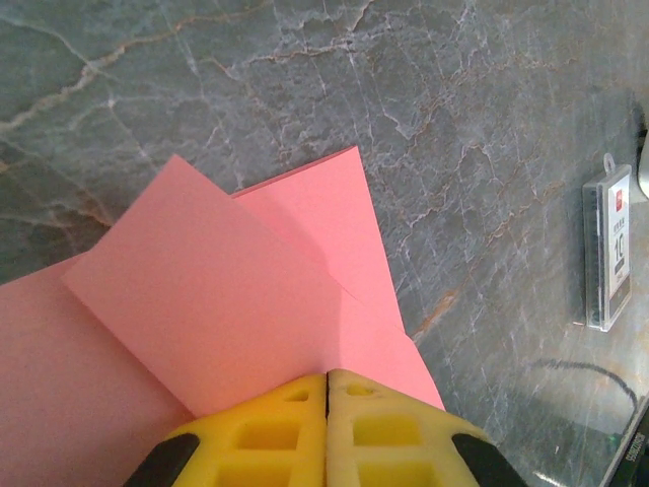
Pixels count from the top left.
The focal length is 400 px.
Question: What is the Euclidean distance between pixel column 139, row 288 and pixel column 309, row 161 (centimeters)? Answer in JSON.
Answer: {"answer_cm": 4.6}

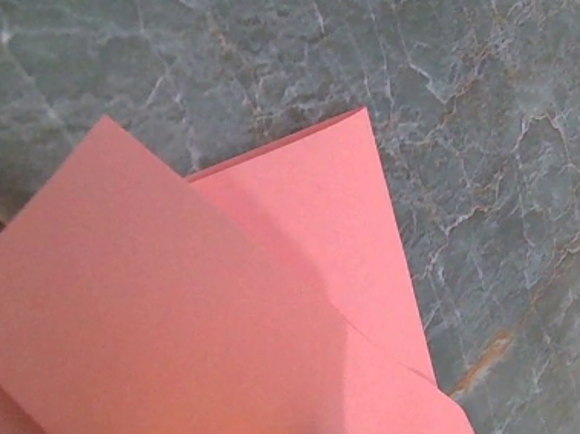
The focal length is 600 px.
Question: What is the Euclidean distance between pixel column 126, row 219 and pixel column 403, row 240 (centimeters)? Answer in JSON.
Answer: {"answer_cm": 5.6}

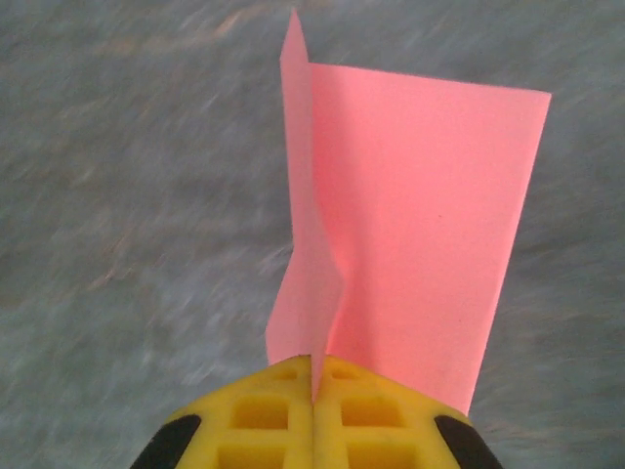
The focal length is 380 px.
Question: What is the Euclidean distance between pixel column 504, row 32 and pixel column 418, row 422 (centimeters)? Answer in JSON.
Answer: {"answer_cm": 25.9}

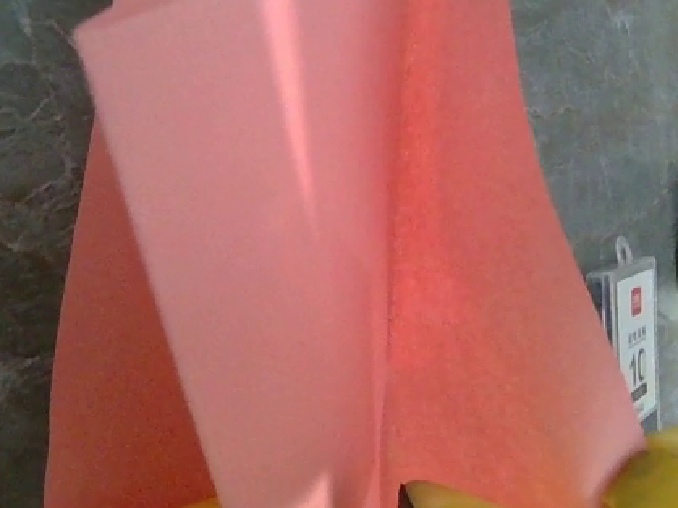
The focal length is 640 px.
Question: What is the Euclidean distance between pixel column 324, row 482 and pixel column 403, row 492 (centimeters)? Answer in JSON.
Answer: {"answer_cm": 1.2}

